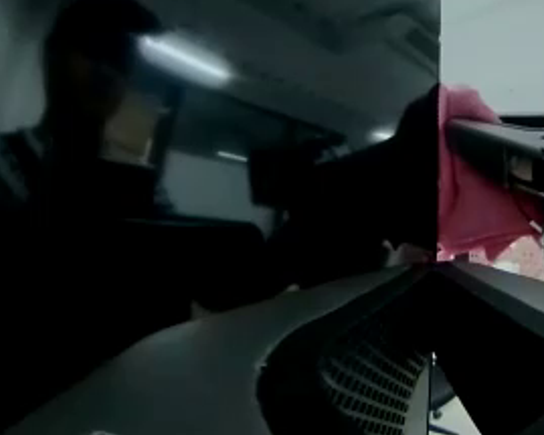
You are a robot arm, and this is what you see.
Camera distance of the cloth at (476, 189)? 6.8 in
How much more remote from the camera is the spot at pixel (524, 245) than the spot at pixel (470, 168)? 108.6 in
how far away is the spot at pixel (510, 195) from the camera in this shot 6.0 in
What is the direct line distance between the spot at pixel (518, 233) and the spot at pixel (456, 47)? 93.6 in
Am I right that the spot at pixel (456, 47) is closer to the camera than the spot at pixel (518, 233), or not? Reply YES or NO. NO
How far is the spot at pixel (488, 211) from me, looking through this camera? 6.5 in
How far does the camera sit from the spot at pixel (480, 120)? 6.7 in
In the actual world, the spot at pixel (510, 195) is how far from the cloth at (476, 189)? 1.0 in
